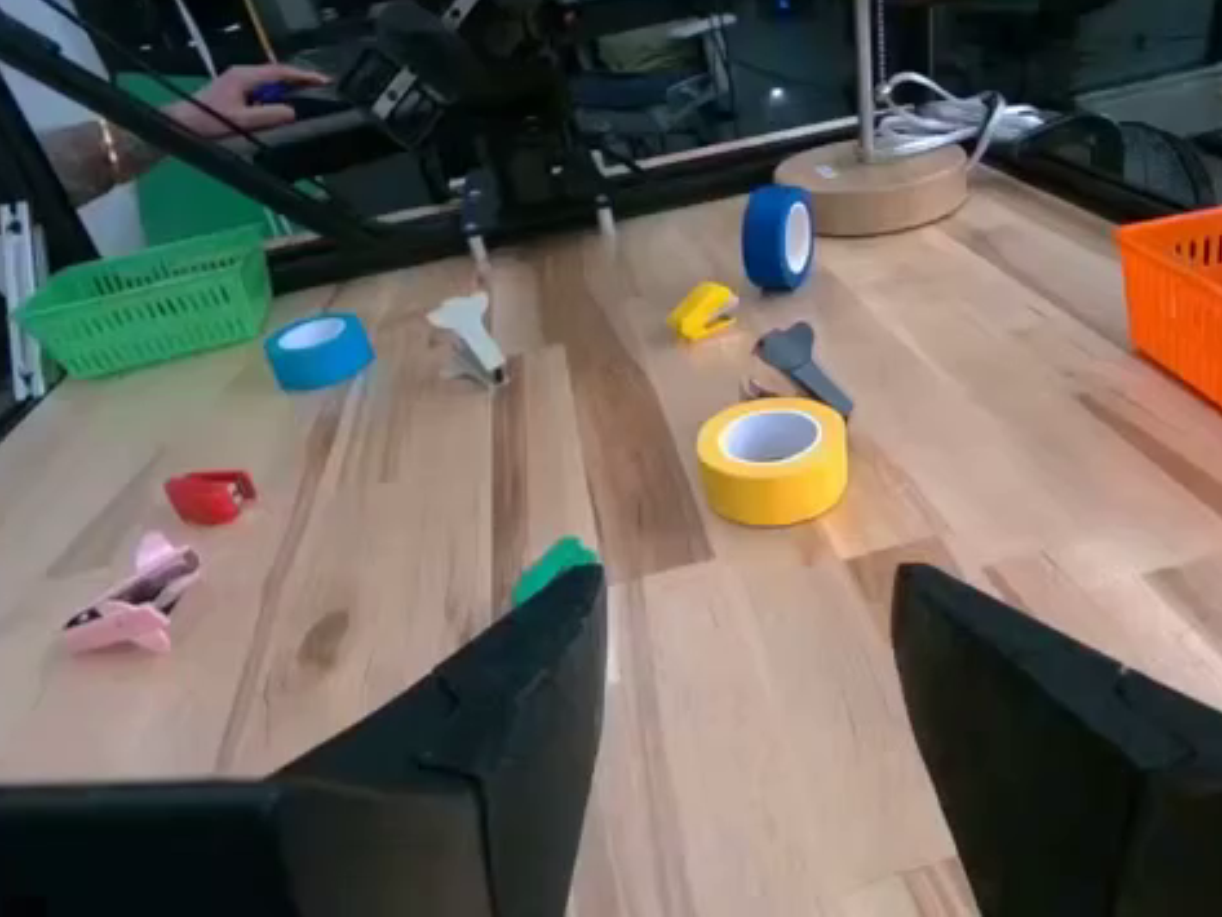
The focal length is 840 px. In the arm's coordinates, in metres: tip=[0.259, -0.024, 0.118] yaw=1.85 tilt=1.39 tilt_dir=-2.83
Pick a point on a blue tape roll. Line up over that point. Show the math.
Blue tape roll: pixel (778, 223)
Where the gripper would land: below the image
Offset right in the image ≈ 0.030 m
Offset up in the image ≈ 0.409 m
Image right, in the arm's axes = (cos(yaw), sin(yaw)) = (cos(1.85), sin(1.85)) = (-0.276, 0.961)
Image up, in the arm's axes = (-sin(yaw), cos(yaw)) = (-0.961, -0.276)
Move = offset right × image right + offset up × image up = 0.030 × (-0.276, 0.961) + 0.409 × (-0.961, -0.276) = (-0.401, -0.084) m
Goal = tip + move = (0.259, -0.024) + (-0.401, -0.084) = (-0.142, -0.108) m
Length of the move = √((-0.401)² + (-0.084)²) = 0.410 m
Lined up to begin with (within 0.02 m)? 0.410 ≥ 0.02, so no
